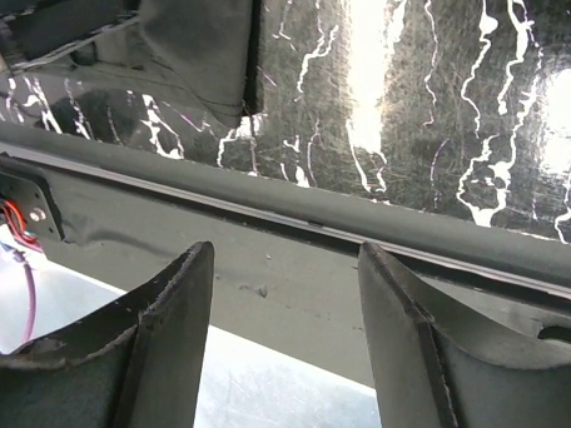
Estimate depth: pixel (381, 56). 9in
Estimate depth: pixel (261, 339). 16in
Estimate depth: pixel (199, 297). 5in
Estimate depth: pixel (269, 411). 18in
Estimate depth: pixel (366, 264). 5in
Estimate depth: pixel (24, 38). 9in
